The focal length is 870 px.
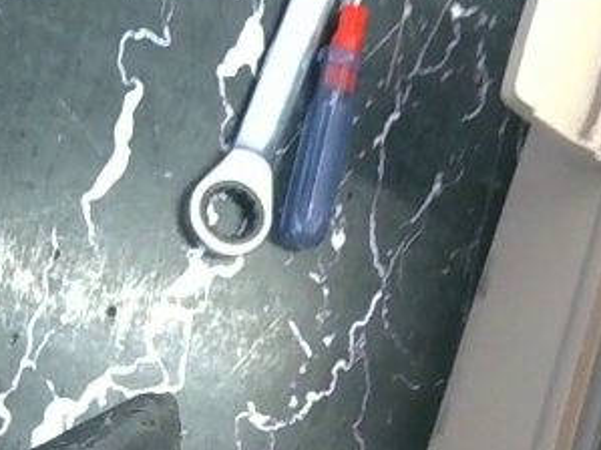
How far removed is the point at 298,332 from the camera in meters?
0.35

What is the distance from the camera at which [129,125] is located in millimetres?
341

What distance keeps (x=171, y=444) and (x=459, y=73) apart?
0.955 ft

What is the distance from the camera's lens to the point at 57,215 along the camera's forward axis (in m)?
0.33

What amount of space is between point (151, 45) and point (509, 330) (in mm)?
175

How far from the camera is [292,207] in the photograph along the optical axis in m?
0.35

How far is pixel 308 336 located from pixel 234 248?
0.160ft

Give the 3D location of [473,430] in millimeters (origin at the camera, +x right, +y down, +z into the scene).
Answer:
(68, 81, 330)

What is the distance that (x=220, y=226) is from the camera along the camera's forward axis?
0.35 meters

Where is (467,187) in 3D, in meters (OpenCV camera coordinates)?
(0.077, -0.017, 0.396)

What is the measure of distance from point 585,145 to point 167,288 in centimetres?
16.3

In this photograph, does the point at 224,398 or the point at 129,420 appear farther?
the point at 224,398

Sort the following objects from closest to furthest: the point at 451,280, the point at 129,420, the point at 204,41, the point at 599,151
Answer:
the point at 129,420, the point at 599,151, the point at 204,41, the point at 451,280

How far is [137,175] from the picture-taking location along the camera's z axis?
33.9cm

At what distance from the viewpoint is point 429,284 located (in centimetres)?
38.1

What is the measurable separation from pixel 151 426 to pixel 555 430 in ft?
0.58

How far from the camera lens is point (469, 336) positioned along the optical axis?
0.37m

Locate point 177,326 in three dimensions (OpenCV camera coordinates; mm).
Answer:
(-45, 39, 336)

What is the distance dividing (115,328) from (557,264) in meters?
0.17

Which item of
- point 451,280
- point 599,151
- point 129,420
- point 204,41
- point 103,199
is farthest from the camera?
point 451,280

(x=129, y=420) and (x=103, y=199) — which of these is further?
(x=103, y=199)

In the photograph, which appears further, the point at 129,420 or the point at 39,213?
the point at 39,213

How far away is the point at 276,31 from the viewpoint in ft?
1.22
